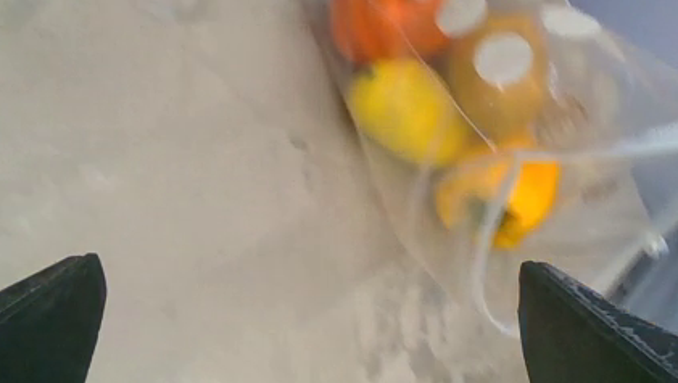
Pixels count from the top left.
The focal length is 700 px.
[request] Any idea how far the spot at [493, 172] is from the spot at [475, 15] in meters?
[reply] about 0.09 m
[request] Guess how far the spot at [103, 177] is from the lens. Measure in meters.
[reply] about 0.35 m
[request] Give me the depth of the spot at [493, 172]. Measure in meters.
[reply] about 0.35 m
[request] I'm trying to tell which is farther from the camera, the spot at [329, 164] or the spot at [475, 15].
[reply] the spot at [329, 164]
